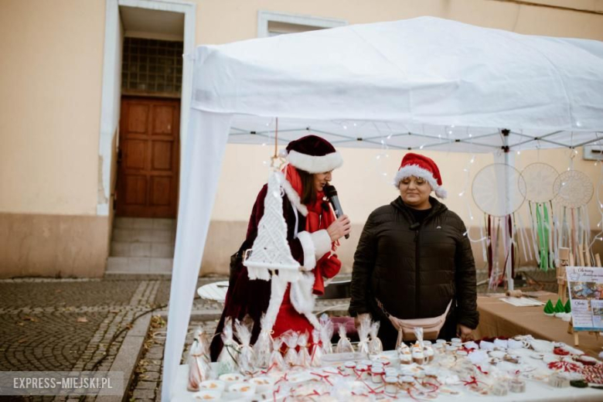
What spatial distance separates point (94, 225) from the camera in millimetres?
6598

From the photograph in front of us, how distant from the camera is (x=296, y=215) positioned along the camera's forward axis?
87.6 inches

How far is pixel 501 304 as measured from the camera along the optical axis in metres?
3.53

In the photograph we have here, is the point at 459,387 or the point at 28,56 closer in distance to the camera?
the point at 459,387

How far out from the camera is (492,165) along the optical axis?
398 cm

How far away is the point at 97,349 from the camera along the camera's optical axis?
3801 mm

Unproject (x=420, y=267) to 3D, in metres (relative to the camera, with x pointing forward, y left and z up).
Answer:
(2.51, -0.66, -0.37)

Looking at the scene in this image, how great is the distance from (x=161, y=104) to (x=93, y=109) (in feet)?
5.52

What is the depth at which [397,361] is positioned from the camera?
2051 mm

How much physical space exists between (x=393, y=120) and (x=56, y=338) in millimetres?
3559

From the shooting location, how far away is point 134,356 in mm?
3607

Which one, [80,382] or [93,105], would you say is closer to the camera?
[80,382]

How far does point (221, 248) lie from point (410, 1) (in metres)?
5.15

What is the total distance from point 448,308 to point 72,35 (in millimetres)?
6511

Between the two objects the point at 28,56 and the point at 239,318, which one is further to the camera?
the point at 28,56

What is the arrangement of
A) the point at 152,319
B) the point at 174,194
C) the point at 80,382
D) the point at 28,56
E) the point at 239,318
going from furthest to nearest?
the point at 174,194 → the point at 28,56 → the point at 152,319 → the point at 80,382 → the point at 239,318

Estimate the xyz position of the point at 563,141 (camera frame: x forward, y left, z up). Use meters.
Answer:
(4.01, -2.34, 0.53)

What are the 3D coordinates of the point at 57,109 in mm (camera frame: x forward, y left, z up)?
(6520, 3531, 1326)

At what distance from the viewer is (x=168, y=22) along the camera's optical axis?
729 centimetres

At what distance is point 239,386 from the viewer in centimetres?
174

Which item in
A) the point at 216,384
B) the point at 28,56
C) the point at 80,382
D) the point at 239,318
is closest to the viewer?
the point at 216,384

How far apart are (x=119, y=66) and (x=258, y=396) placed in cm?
691

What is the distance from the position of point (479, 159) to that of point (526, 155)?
88 centimetres
